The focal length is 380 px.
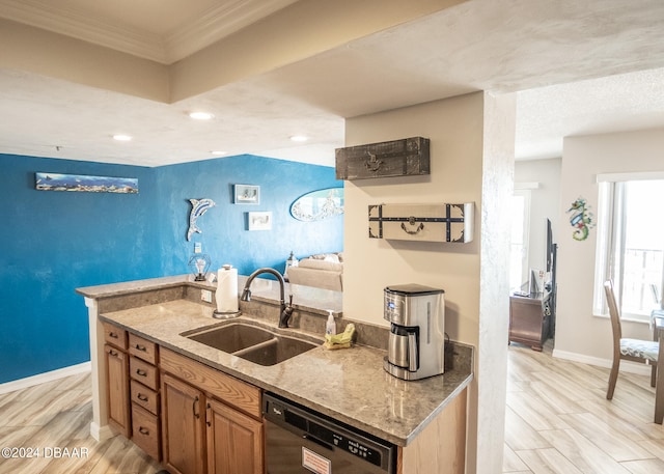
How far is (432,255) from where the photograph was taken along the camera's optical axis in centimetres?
175

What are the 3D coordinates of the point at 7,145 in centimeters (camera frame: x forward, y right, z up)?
(297, -255, 72)

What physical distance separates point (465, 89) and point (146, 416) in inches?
99.8

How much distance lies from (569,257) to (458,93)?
327cm

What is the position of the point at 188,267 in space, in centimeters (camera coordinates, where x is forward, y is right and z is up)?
(476, -181, -38)

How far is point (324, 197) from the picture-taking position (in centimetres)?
682

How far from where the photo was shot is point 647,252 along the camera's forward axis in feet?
12.8

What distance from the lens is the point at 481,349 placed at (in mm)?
1684

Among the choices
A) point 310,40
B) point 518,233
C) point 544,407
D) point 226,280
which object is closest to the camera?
point 310,40

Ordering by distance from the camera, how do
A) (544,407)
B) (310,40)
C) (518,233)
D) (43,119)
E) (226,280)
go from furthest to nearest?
(518,233) → (544,407) → (226,280) → (43,119) → (310,40)

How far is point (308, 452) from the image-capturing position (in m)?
1.47

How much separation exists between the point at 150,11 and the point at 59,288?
332 cm

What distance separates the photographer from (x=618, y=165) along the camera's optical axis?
3.76 metres

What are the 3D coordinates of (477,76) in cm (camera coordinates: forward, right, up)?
(141, 54, 60)

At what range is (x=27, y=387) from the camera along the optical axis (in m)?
3.57

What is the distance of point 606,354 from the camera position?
3.91m

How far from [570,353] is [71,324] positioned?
17.3 ft

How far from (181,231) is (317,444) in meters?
3.81

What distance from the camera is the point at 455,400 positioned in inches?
63.6

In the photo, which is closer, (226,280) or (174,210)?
(226,280)

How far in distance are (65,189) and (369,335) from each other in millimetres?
3430

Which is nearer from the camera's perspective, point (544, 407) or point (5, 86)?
point (5, 86)

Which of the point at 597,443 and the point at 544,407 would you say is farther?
the point at 544,407
